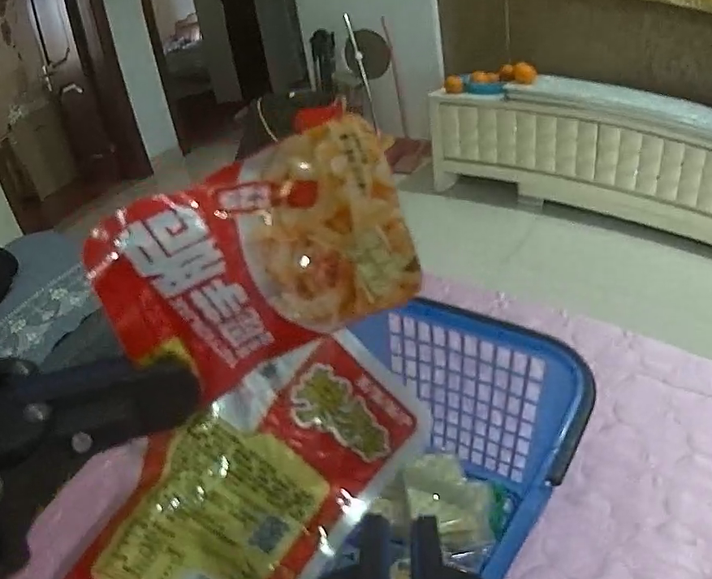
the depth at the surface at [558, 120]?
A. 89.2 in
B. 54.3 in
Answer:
B
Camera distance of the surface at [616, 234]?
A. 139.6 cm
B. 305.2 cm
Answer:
A
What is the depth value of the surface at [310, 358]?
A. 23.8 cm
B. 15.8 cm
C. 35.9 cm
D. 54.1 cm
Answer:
B
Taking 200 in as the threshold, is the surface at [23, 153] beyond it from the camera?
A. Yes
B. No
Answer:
B
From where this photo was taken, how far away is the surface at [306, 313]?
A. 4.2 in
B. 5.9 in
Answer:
B
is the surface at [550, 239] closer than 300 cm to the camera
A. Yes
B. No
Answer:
A
